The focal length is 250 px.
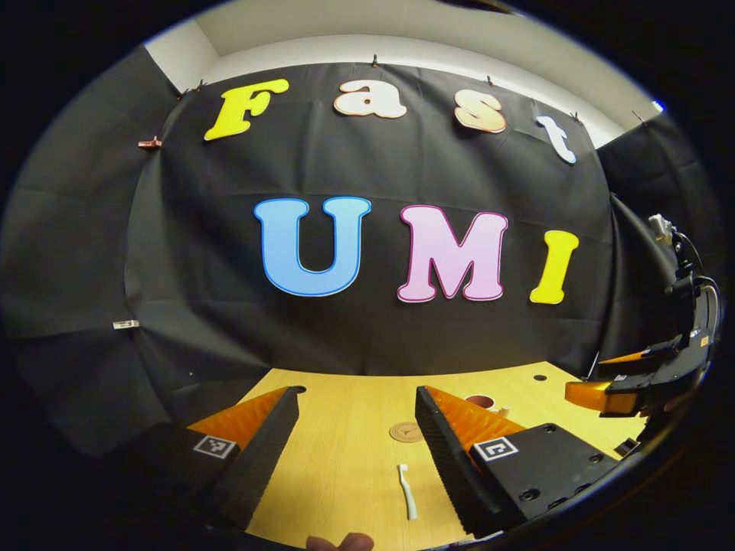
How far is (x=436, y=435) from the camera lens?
9.5cm

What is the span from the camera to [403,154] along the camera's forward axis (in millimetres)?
660

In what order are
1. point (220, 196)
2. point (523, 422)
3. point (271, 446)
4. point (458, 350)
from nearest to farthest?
1. point (271, 446)
2. point (523, 422)
3. point (220, 196)
4. point (458, 350)

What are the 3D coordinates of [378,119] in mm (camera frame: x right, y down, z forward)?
(41, -580, 652)

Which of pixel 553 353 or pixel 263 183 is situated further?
pixel 553 353

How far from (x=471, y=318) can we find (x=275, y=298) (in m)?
0.62

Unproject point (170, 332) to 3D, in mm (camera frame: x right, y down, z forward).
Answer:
(-598, 194, 548)

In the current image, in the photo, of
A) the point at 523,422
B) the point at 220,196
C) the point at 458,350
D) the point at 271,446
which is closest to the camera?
the point at 271,446

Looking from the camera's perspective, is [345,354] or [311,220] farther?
[345,354]

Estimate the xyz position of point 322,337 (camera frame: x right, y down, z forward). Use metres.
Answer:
(-0.142, 0.226, 0.749)

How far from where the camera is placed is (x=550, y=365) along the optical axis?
0.76 metres

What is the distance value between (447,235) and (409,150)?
32.3 centimetres

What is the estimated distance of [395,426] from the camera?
48.7 centimetres

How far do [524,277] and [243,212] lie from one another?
929mm

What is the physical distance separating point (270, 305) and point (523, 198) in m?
0.92

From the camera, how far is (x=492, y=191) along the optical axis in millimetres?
680

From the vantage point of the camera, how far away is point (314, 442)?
40.6 cm

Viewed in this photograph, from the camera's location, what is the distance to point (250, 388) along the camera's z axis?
70.9 centimetres

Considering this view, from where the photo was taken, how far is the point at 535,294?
0.71 meters

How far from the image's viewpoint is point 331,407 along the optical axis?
1.869ft

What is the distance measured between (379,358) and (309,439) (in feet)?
1.35

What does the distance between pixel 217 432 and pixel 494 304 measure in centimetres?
81.9

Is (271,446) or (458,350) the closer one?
(271,446)
